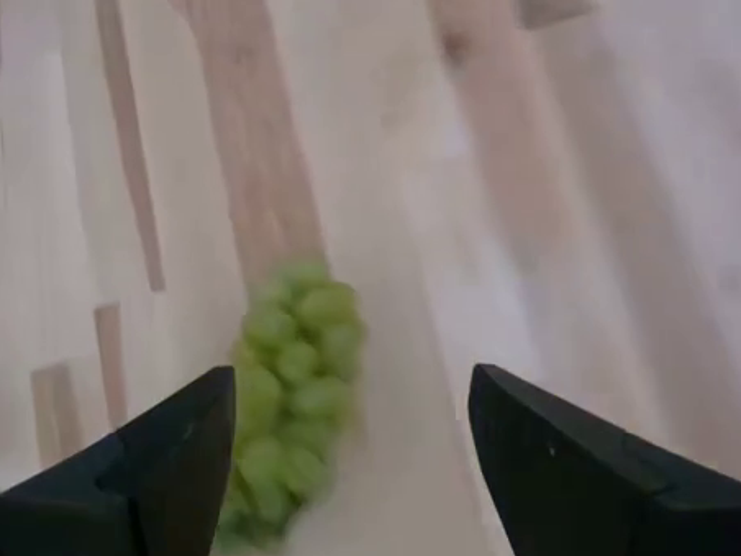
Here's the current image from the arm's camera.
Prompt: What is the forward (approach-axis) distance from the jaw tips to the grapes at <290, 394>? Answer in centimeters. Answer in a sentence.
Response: Along where the gripper points, the separation between its tips and the grapes at <290, 394> is 10.3 cm.

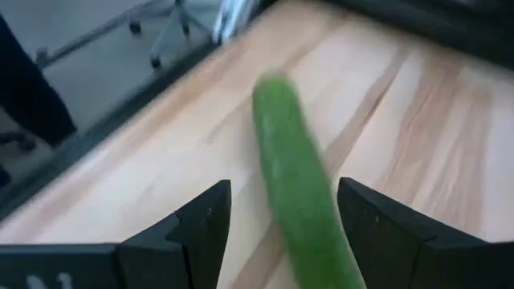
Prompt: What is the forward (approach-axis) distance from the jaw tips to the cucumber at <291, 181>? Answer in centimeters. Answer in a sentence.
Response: Along where the gripper points, the separation between its tips and the cucumber at <291, 181> is 2.3 cm.

